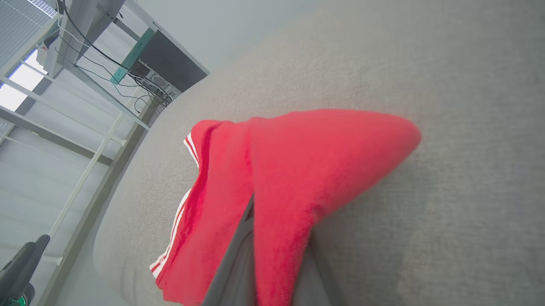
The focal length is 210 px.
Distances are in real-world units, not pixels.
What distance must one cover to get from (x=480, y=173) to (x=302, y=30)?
27.8 centimetres

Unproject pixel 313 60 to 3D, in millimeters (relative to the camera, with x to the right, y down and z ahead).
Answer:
(47, -105, 238)

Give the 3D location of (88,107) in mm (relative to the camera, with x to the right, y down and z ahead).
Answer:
(-1280, -313, 1417)

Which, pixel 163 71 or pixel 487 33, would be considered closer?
pixel 487 33

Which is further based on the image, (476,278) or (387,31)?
(387,31)

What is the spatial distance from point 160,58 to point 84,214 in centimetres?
115.5

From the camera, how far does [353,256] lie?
12.1 centimetres

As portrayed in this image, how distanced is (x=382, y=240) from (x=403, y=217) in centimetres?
1.7

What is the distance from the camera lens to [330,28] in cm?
25.2

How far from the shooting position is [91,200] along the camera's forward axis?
1.385 meters

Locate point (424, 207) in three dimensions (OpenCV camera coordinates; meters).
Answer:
(0.081, 0.030, 0.110)

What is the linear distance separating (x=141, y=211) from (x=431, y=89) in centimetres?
42.3

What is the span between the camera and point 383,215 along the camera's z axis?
0.120 m

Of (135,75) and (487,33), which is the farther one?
(135,75)

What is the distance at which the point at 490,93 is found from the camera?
116 millimetres

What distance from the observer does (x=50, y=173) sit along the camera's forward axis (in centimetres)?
123.9

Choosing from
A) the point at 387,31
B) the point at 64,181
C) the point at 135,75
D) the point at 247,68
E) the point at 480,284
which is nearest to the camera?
the point at 480,284

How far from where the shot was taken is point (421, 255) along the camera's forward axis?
103mm

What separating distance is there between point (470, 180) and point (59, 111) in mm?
1917

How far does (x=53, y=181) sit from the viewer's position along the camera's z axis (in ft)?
4.080

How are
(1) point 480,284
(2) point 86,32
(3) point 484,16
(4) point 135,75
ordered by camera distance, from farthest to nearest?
(4) point 135,75, (2) point 86,32, (3) point 484,16, (1) point 480,284

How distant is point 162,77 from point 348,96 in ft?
3.926

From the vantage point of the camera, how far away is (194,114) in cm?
41.4
